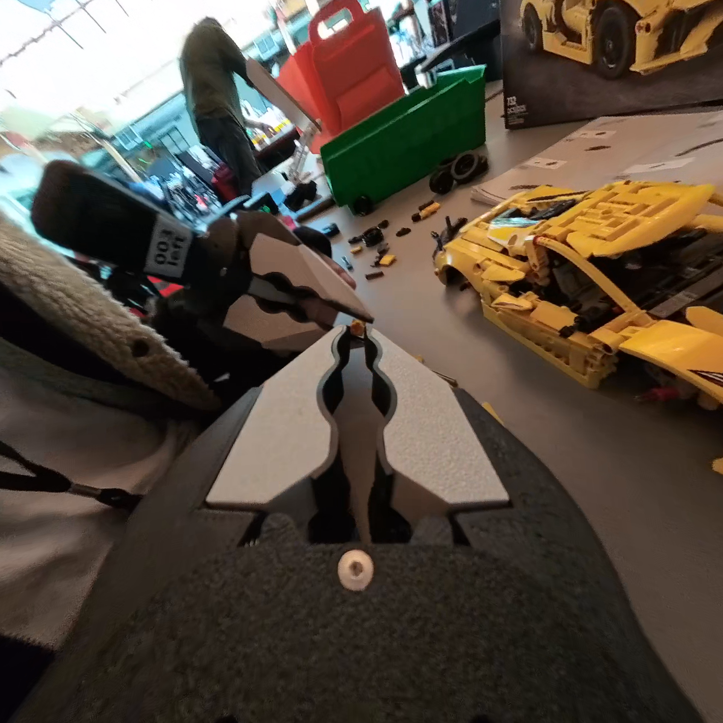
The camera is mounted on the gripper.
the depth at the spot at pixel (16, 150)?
4252mm, roughly.

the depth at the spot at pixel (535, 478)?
68mm, roughly.

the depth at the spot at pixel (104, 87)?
4323mm, roughly.

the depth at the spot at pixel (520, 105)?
484mm, roughly.

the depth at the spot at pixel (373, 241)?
448mm, roughly.

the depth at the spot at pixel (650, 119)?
345mm, roughly.

